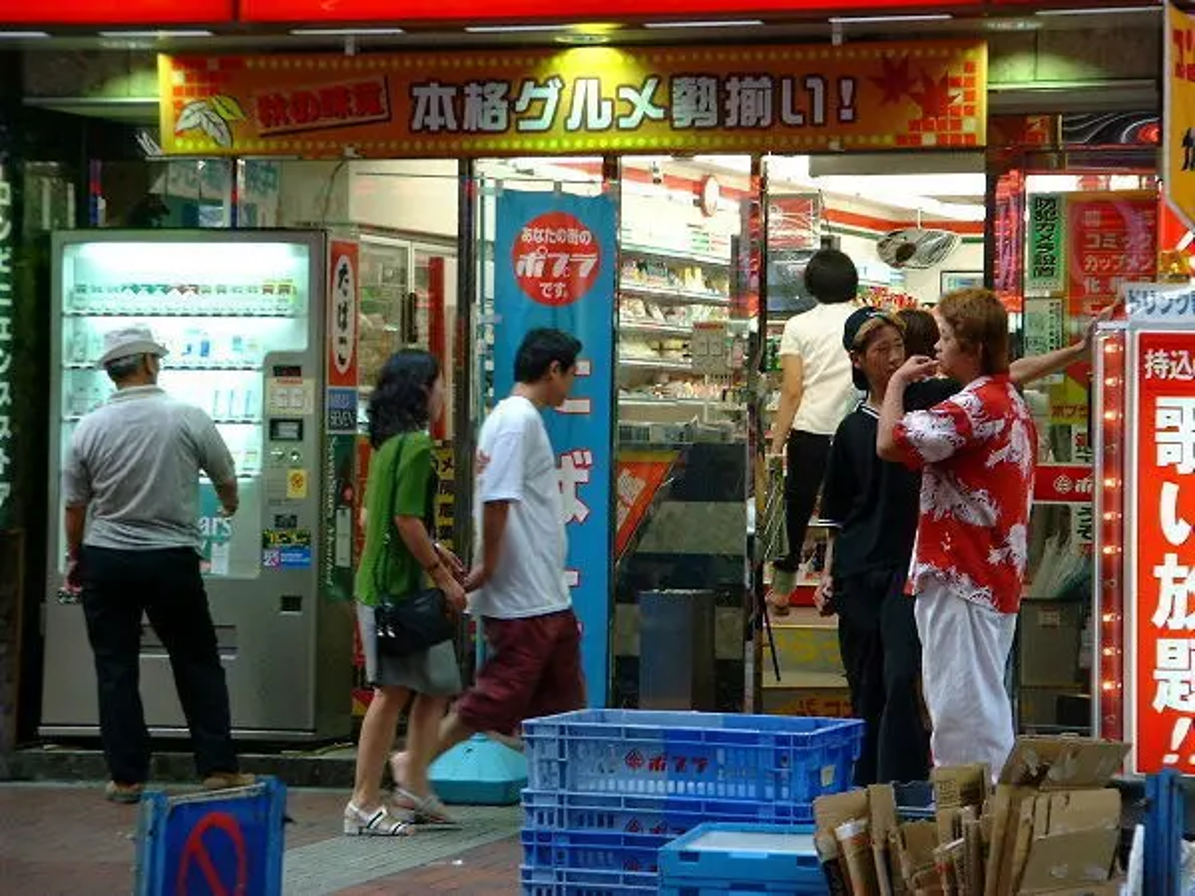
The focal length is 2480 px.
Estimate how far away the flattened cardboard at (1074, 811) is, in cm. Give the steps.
Endpoints: (1038, 815), (1121, 805)
True size ~ 17.8 cm
Apparent size = sqrt((1121 - 1038)**2 + (815 - 805)**2) = 84 px
Depth = focal length * true size / apparent size = 2480 * 17.8 / 84 = 525.5 cm
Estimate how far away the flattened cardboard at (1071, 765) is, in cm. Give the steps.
Endpoints: (1006, 761), (1122, 766)
True size ~ 25.6 cm
Apparent size = sqrt((1122 - 1006)**2 + (766 - 761)**2) = 116 px
Depth = focal length * true size / apparent size = 2480 * 25.6 / 116 = 547.3 cm
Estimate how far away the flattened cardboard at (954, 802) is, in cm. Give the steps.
Endpoints: (949, 766), (949, 841)
True size ~ 16.2 cm
Apparent size = 841 - 766 = 75 px
Depth = focal length * true size / apparent size = 2480 * 16.2 / 75 = 535.7 cm
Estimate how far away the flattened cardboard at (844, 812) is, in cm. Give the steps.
Endpoints: (813, 817), (869, 805)
True size ~ 12.1 cm
Apparent size = sqrt((869 - 813)**2 + (817 - 805)**2) = 57 px
Depth = focal length * true size / apparent size = 2480 * 12.1 / 57 = 526.5 cm
